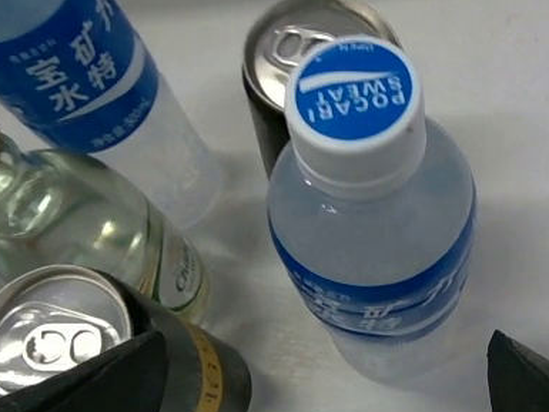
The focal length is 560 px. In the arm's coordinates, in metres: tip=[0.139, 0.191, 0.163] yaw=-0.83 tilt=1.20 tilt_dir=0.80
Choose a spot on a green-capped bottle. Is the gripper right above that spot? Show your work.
Green-capped bottle: at (50, 206)
Spot straight below the gripper: (380, 408)
Error right in the picture ≈ -0.106 m
Error up in the picture ≈ 0.059 m
Picture right, in the arm's axes = (cos(yaw), sin(yaw)) = (cos(-0.83), sin(-0.83)) = (0.675, -0.738)
Picture up, in the arm's axes = (-sin(yaw), cos(yaw)) = (0.738, 0.675)
Move = error right · picture right + error up · picture up = -0.106 · (0.675, -0.738) + 0.059 · (0.738, 0.675) = (-0.028, 0.118) m
New position = tip + move = (0.139, 0.191) + (-0.028, 0.118) = (0.111, 0.309) m
Distance to move = √((-0.028)² + 0.118²) = 0.121 m
Lined up (within 0.02 m)? 0.121 ≥ 0.02, so no
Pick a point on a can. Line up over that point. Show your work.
Can: at (310, 19)
Spot straight below the gripper: (380, 408)
Error right in the picture ≈ -0.010 m
Error up in the picture ≈ 0.120 m
Picture right, in the arm's axes = (cos(yaw), sin(yaw)) = (cos(-0.83), sin(-0.83)) = (0.675, -0.738)
Picture up, in the arm's axes = (-sin(yaw), cos(yaw)) = (0.738, 0.675)
Move = error right · picture right + error up · picture up = -0.010 · (0.675, -0.738) + 0.120 · (0.738, 0.675) = (0.082, 0.088) m
New position = tip + move = (0.139, 0.191) + (0.082, 0.088) = (0.221, 0.279) m
Distance to move = √(0.082² + 0.088²) = 0.120 m
Already lined up (within 0.02 m)? 0.120 ≥ 0.02, so no
